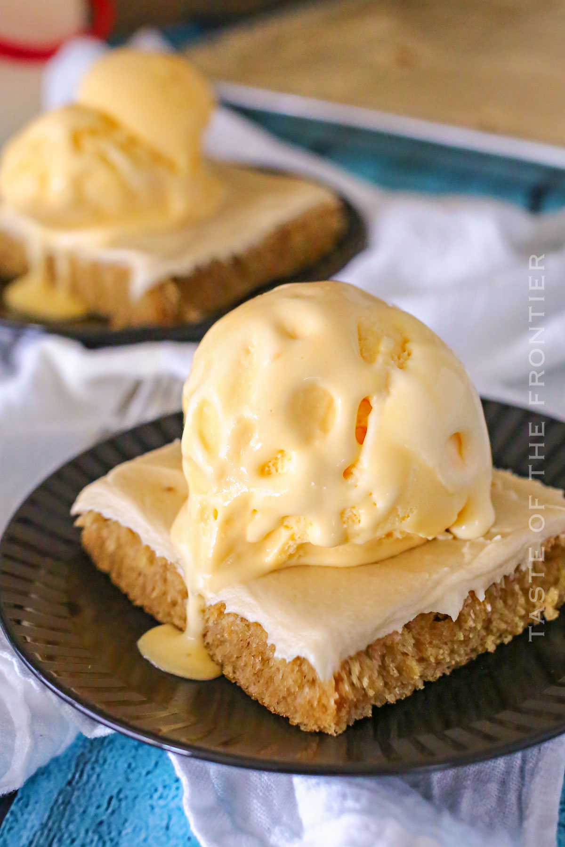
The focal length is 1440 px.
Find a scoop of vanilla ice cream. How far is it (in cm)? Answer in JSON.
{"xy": [325, 437], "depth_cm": 27.5}
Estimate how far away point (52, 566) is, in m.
0.31
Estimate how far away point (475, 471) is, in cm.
28.5
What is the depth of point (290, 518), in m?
0.28
